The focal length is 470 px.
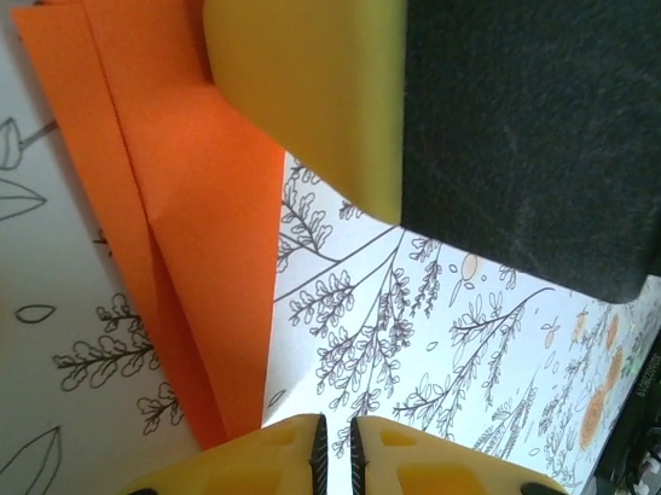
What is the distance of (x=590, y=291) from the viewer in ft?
0.201

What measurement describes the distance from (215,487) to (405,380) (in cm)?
7.6

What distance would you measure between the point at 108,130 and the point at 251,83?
0.85 inches

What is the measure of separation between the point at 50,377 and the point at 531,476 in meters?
0.071

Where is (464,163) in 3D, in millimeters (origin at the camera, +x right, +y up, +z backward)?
(15, 10, -54)

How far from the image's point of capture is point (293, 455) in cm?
7.1

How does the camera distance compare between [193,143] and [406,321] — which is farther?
[406,321]

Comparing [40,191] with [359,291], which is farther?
[359,291]

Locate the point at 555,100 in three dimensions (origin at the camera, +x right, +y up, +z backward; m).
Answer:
(0.023, 0.015, -0.049)

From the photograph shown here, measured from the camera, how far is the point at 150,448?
0.264ft

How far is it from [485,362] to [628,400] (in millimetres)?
265

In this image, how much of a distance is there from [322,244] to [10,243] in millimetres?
57

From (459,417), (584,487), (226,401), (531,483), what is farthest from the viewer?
(584,487)

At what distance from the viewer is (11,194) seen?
6.1 cm

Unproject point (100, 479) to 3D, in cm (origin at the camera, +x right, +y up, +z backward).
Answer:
(-3.8, -3.8, -7.5)

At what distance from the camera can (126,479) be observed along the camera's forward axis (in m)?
0.078

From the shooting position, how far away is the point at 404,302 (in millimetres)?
127

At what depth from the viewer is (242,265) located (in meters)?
0.087

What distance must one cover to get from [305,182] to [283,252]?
0.015 m

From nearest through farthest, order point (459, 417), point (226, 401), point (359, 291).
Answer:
1. point (226, 401)
2. point (359, 291)
3. point (459, 417)

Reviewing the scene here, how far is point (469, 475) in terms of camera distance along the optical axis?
0.067 metres

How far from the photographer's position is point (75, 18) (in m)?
0.062

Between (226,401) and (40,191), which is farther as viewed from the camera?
(226,401)
